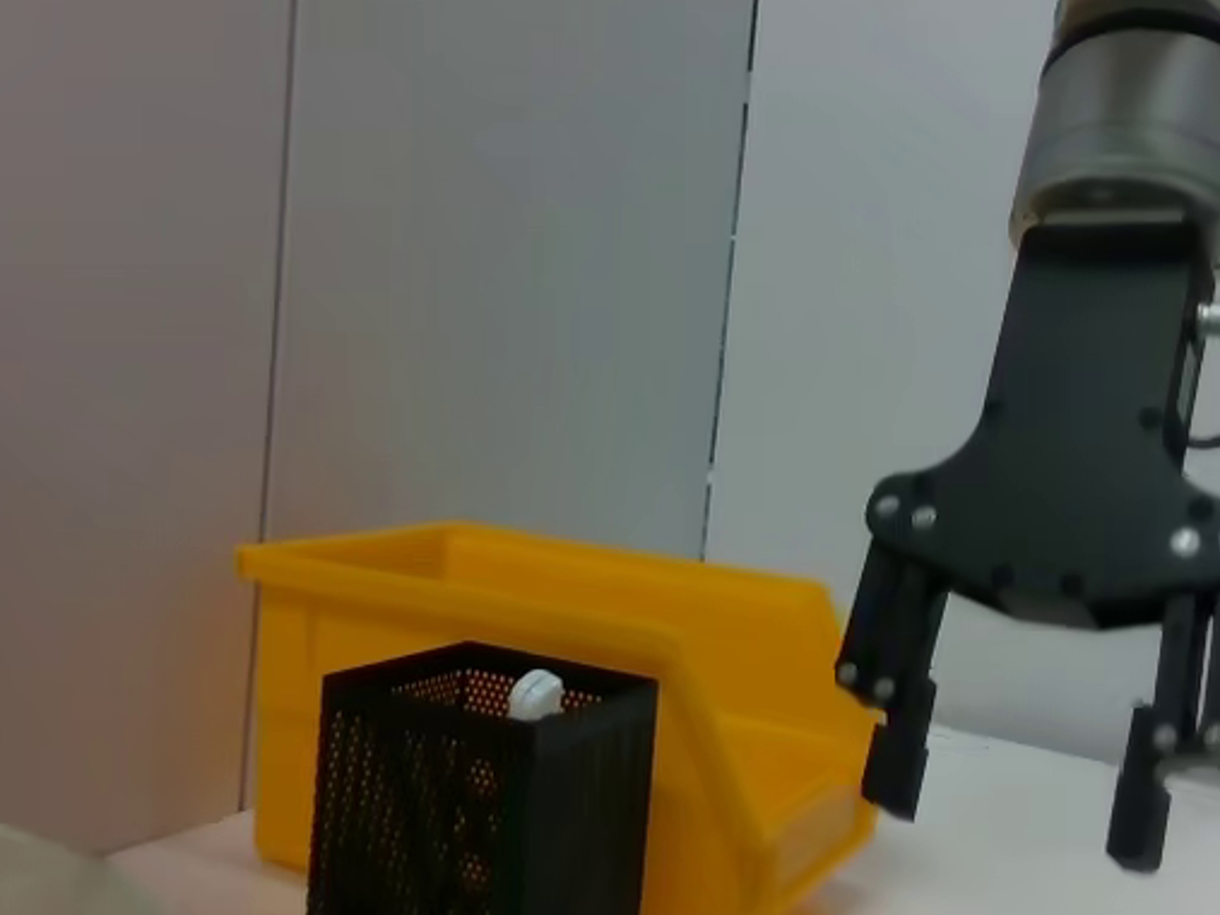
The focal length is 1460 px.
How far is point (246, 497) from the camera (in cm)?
59.4
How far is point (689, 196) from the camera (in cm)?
88.9
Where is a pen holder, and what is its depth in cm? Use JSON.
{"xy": [477, 851], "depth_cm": 38.7}
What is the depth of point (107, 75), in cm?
51.1
